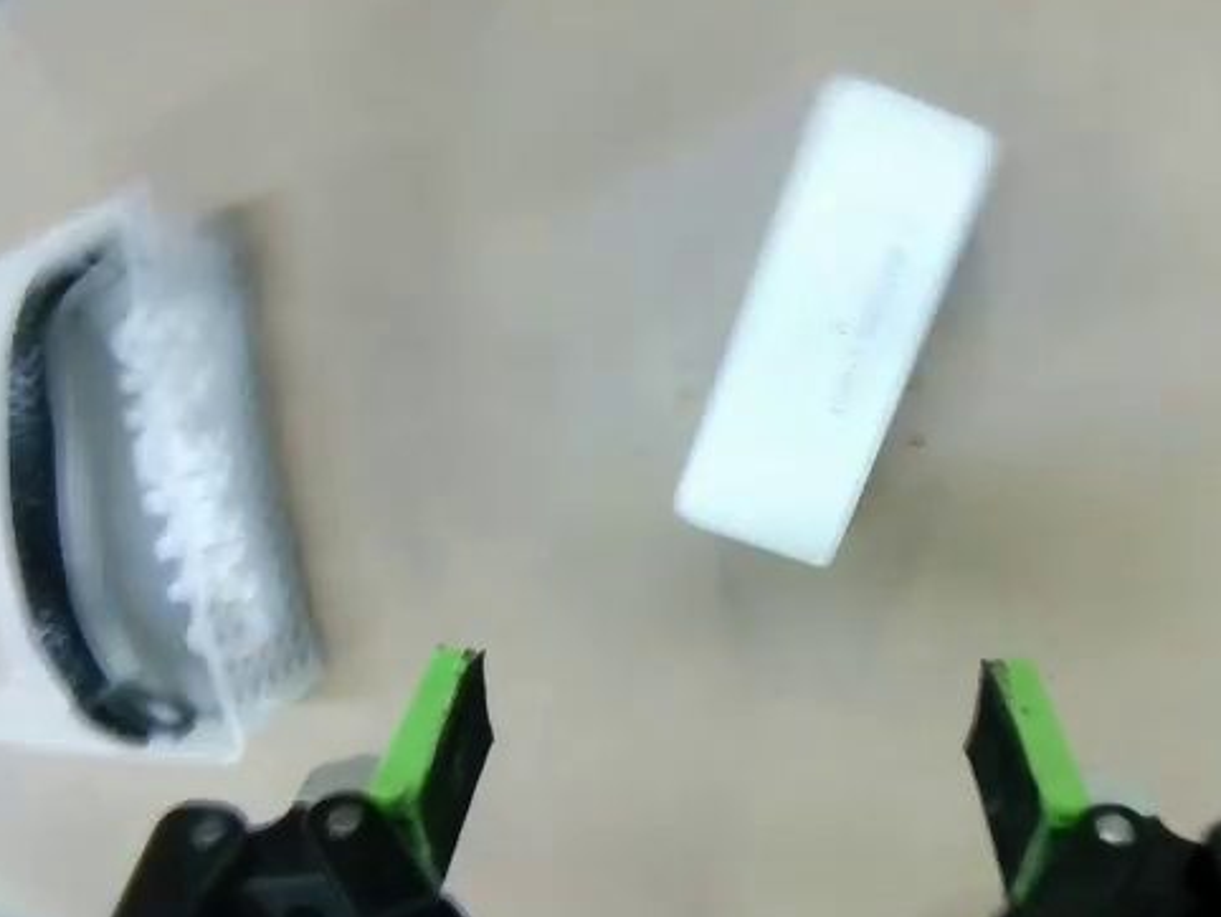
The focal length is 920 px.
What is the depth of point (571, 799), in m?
0.344
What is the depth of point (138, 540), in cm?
31.7
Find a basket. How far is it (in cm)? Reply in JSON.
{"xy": [219, 505], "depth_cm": 32.6}
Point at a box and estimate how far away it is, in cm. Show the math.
Pixel: (837, 350)
Opposite edges: (748, 544), (918, 101)
Size in pixels = sqrt((918 - 748)^2 + (544 - 101)^2) = 474 px
True size: about 12.8 cm
Distance = focal length * true size / size in pixels = 920 * 12.8 / 474 = 24.8 cm
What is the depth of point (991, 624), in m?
0.299
